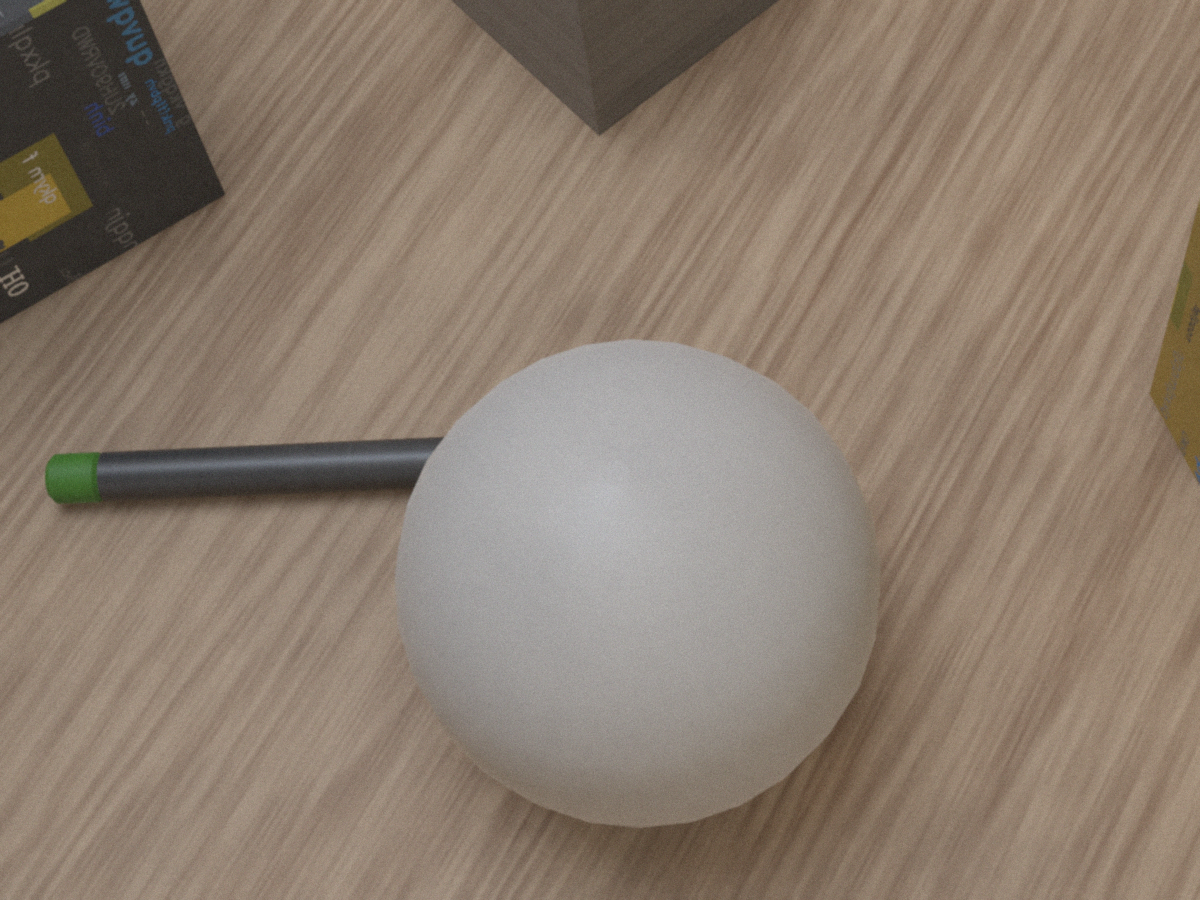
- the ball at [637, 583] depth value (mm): 290
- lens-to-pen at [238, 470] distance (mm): 373
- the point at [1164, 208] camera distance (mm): 389
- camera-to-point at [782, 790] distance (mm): 347
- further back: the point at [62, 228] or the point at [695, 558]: point at [62, 228]
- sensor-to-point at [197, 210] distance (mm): 408
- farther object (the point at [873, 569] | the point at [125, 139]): point at [125, 139]
